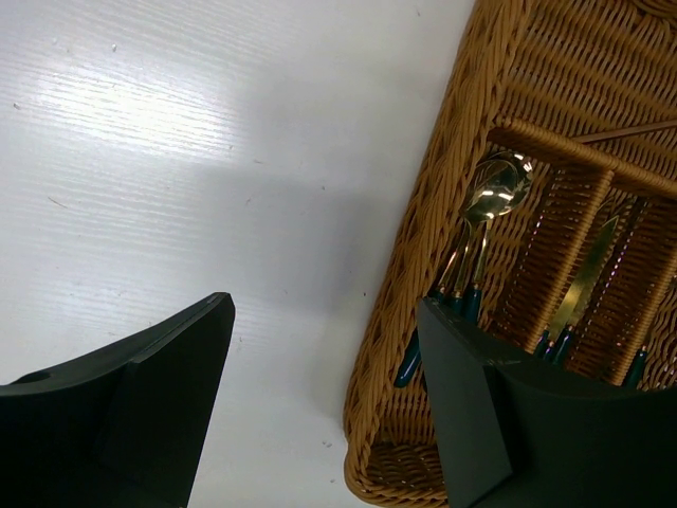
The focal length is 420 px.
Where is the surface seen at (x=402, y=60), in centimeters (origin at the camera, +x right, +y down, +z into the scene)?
(4.2, -12.8, 26.9)

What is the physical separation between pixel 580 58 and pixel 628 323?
0.645 feet

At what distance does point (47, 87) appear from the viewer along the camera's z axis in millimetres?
235

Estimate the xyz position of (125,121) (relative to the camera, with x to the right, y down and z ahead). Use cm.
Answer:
(-12.8, -8.2, 24.8)

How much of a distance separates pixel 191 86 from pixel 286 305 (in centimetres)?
15.6

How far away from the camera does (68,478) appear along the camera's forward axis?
2.58 inches

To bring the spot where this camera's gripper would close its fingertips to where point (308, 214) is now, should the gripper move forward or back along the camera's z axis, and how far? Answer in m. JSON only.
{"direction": "forward", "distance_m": 0.136}

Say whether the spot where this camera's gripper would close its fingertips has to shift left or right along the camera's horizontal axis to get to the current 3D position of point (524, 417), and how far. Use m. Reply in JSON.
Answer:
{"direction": "right", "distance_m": 0.035}

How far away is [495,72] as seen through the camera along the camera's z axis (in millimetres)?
226

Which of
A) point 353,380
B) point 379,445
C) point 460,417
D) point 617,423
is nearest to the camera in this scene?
point 617,423

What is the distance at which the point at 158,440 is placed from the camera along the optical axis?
0.092 metres

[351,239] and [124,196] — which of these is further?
[351,239]

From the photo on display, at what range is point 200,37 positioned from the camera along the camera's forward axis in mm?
243

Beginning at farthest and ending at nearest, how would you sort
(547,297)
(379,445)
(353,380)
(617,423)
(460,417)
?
(379,445), (353,380), (547,297), (460,417), (617,423)

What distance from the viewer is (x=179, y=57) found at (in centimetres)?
24.4

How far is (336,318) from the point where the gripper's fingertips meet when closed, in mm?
166

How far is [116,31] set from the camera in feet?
0.767

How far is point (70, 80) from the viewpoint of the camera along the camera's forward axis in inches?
9.30

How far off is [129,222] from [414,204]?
0.614 ft

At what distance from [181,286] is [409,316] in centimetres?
15.4

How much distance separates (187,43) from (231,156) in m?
0.068

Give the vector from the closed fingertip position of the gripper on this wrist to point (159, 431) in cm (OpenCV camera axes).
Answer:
(-3.4, 2.2, -5.7)

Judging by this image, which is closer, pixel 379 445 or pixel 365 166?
pixel 365 166

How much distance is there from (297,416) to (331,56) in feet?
0.867

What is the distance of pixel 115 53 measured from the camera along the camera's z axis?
23.7cm

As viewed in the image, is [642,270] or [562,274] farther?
[642,270]

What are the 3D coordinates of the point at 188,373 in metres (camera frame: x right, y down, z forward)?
(-0.040, 0.030, 0.109)
